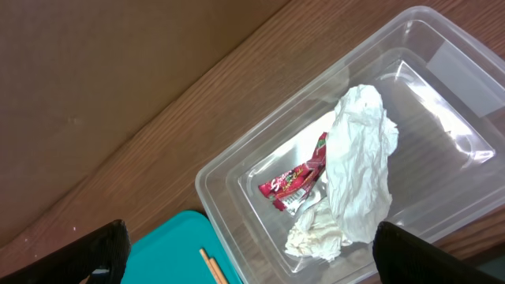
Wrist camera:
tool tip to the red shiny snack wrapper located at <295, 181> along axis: 20.6 centimeters
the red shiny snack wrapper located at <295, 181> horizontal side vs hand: right
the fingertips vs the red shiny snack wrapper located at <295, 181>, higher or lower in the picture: lower
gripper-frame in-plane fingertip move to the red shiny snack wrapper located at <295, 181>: right 5.7 centimeters, then down 11.4 centimeters
